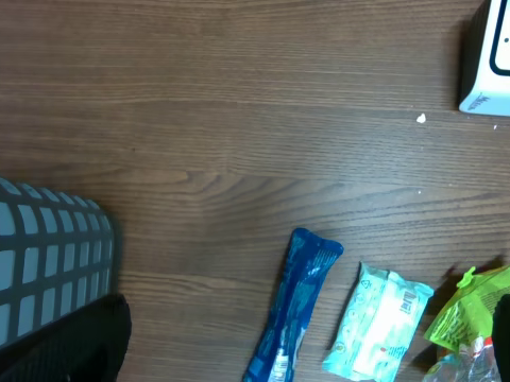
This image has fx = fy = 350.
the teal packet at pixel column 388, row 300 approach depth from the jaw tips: 213 millimetres
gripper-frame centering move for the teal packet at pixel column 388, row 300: 89 millimetres right, 198 millimetres down
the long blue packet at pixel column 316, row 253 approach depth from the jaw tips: 238 millimetres
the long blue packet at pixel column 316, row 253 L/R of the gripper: right
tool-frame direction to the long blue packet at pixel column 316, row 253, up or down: down
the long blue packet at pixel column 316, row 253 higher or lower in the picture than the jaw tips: higher
